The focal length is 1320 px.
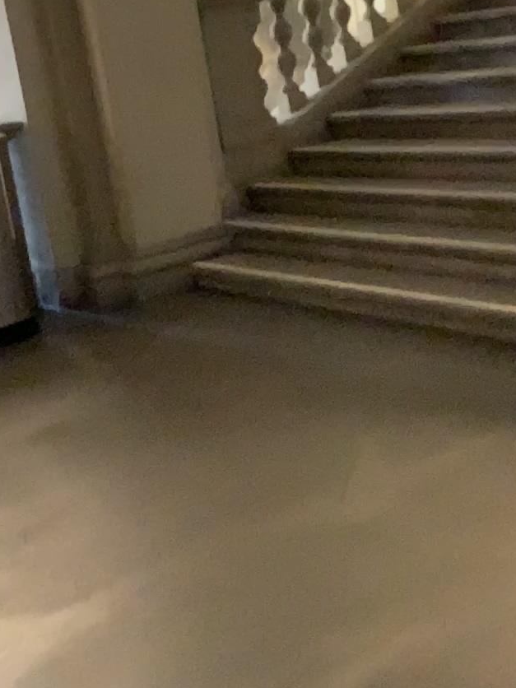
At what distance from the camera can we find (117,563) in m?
3.62

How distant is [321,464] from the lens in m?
4.09

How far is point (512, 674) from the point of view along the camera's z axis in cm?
273

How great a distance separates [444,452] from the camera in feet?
13.2

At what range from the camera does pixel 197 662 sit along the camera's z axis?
9.89ft

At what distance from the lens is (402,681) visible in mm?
2781

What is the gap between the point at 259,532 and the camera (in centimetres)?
366

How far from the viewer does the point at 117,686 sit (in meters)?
2.98
